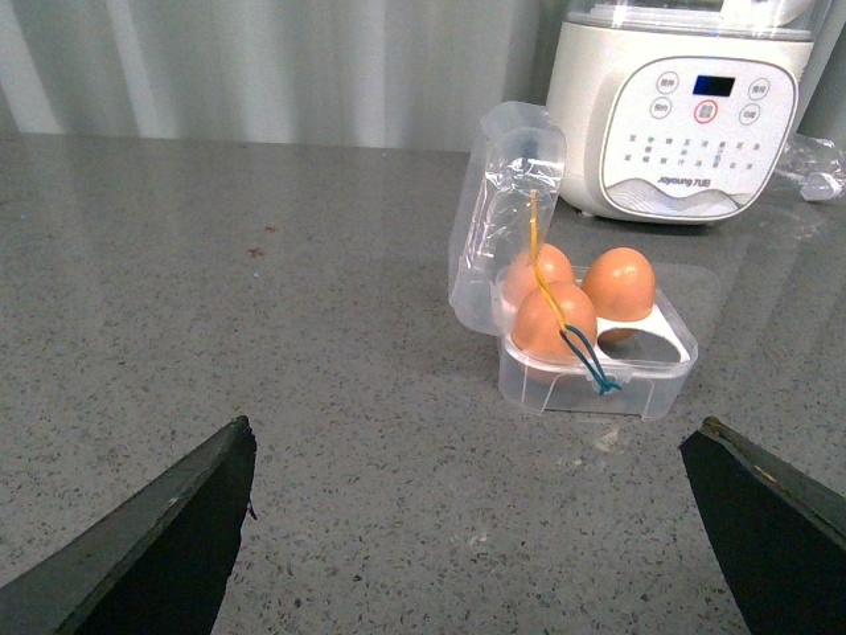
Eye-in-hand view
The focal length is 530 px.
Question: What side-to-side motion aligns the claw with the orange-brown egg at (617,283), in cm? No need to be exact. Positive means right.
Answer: 10

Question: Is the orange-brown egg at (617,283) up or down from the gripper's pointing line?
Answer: down

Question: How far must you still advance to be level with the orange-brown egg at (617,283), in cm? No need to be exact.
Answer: 18

